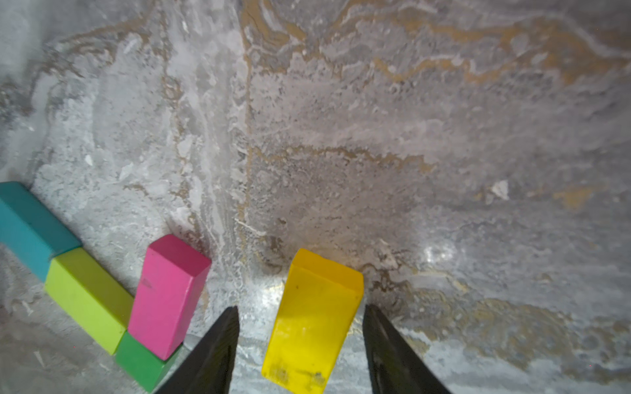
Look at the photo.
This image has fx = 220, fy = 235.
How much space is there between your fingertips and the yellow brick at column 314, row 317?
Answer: 0.005m.
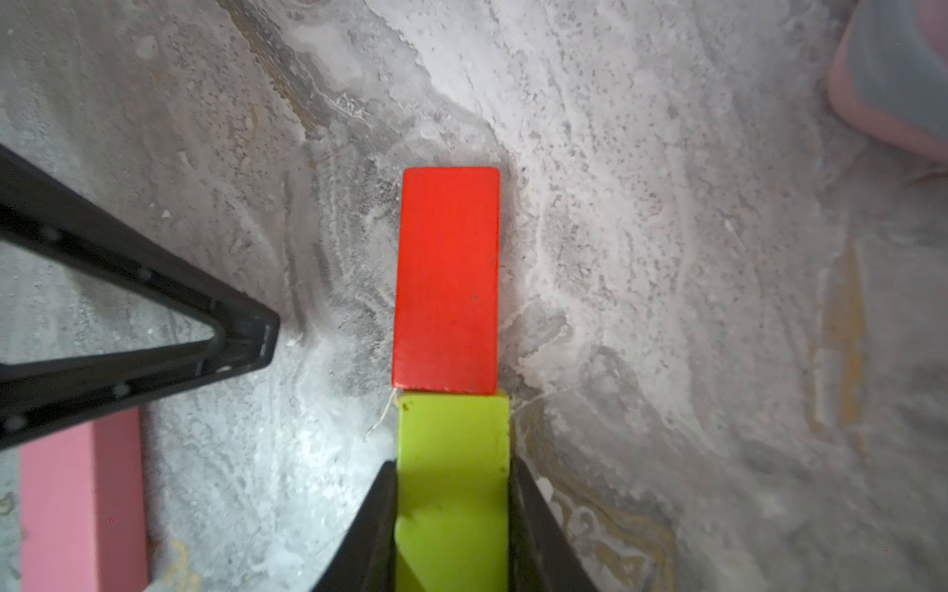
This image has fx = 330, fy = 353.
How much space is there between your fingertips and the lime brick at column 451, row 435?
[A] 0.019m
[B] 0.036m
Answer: A
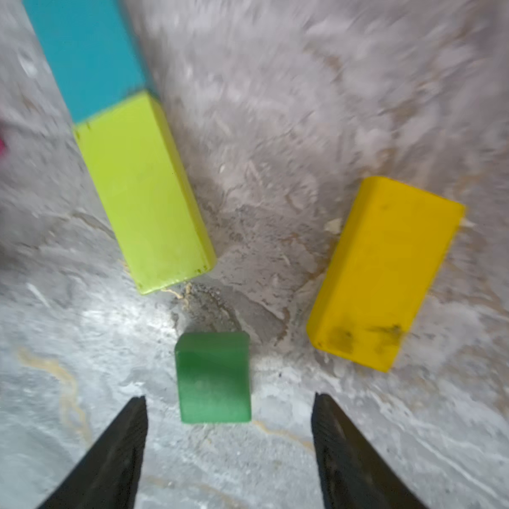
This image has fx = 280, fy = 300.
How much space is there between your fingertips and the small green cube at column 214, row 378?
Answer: 0.016m.
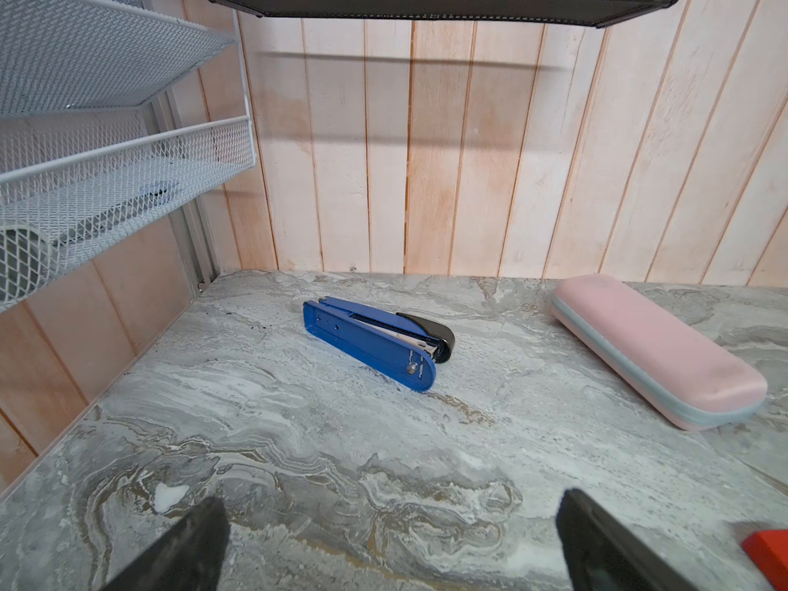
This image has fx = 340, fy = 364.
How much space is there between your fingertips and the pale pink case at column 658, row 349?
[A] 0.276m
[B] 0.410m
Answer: A
